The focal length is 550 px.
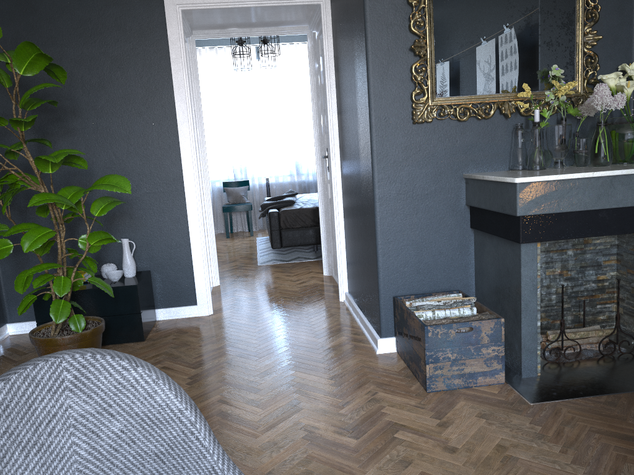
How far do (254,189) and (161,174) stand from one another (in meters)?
4.57

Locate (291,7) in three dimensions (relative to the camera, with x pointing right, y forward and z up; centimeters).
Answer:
(-19, 412, 180)

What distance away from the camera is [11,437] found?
94 cm

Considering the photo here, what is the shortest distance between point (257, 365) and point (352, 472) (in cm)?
118

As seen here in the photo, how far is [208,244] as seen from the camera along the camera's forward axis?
16.1 feet

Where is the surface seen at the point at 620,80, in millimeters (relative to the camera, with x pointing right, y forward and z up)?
(1591, 2882, 873)

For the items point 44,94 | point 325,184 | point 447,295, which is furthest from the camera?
point 325,184

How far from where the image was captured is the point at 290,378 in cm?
285

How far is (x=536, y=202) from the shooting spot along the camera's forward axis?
2.46 meters

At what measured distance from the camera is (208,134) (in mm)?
8281

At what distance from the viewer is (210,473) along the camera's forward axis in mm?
964

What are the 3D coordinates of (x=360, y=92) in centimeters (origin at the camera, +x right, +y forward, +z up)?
(25, 309, 87)

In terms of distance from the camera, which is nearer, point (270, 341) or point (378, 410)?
point (378, 410)

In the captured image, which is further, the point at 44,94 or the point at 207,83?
the point at 207,83

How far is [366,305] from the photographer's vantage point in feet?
11.4

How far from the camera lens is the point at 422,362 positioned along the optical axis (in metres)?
2.59

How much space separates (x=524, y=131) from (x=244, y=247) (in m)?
4.65

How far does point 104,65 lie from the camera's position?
377 cm

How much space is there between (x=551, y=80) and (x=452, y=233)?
0.97m

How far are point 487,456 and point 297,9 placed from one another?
137 inches

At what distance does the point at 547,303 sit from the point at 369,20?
6.09 feet

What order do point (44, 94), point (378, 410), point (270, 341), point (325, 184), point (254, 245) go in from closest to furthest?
1. point (378, 410)
2. point (270, 341)
3. point (44, 94)
4. point (325, 184)
5. point (254, 245)

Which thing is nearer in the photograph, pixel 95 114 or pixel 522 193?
pixel 522 193
